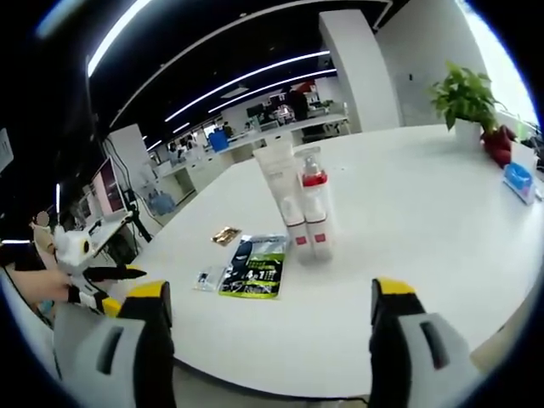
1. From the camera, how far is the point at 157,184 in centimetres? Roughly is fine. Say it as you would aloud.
Three hundred thirty-one centimetres.
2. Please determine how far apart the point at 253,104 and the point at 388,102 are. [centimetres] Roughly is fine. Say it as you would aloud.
Four hundred seven centimetres.
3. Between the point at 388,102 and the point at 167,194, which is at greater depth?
The point at 167,194.
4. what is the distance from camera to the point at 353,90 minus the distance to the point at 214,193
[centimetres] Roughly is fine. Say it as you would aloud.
One hundred seventeen centimetres.
